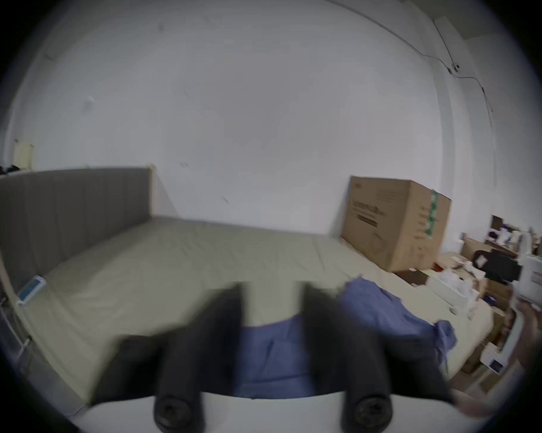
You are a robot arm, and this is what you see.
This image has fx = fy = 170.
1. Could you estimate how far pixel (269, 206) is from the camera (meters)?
The camera is 1.209 m from pixel (269, 206).
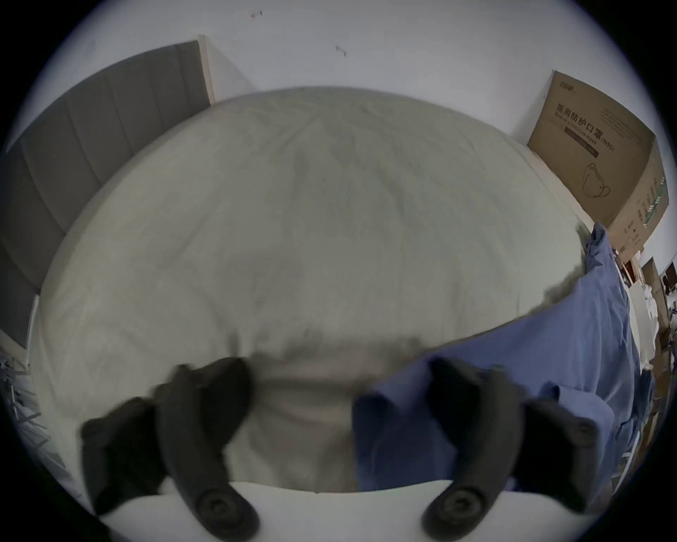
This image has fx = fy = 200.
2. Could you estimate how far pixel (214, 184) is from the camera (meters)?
The camera is 0.166 m from pixel (214, 184).
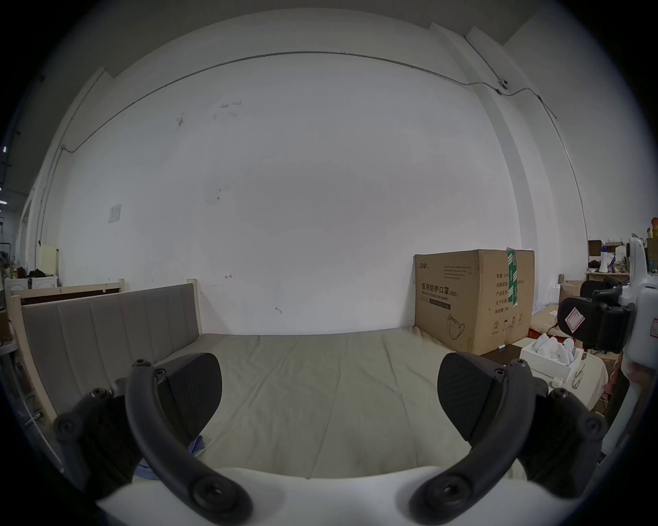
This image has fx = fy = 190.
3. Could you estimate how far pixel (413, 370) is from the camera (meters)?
The camera is 0.673 m from pixel (413, 370).
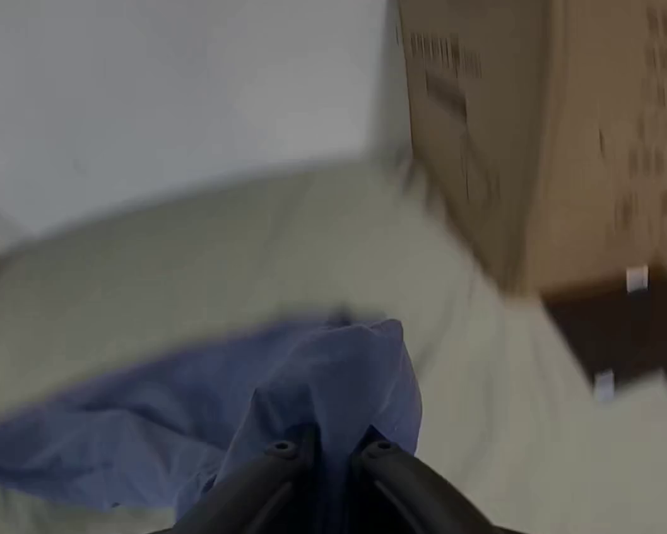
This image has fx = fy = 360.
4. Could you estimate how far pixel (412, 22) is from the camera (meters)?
The camera is 0.648 m from pixel (412, 22).
